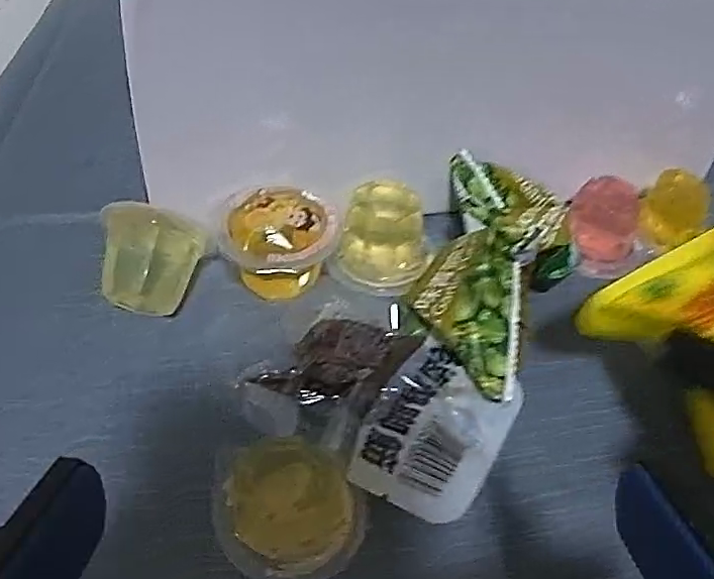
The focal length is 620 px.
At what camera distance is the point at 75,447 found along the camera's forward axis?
0.623 ft

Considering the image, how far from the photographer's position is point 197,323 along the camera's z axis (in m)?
0.229

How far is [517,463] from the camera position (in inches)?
7.86

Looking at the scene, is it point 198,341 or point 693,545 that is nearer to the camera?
point 693,545

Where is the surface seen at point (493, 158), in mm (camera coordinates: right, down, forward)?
(59, -57, 262)

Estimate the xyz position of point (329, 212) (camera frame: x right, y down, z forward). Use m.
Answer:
(-0.010, -0.029, 0.234)

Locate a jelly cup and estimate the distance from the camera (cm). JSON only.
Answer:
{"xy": [287, 508], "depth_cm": 16.6}

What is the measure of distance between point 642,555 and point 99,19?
466mm

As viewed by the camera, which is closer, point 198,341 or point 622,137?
point 198,341

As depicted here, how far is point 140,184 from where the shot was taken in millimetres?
279

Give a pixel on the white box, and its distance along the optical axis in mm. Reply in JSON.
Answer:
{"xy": [438, 66], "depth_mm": 220}

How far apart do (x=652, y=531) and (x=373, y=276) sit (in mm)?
165

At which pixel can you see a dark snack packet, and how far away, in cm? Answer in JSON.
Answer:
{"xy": [328, 367], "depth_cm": 20.4}

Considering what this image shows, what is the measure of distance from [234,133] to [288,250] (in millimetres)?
50

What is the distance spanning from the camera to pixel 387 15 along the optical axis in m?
0.199

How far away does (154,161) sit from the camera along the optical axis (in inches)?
8.92

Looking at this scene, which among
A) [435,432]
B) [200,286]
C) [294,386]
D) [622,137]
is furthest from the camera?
[622,137]

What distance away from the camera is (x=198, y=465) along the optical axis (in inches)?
7.52

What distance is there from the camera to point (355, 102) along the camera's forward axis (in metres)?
0.226

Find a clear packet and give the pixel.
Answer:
(428, 440)

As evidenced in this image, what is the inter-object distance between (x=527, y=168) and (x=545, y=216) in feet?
0.143
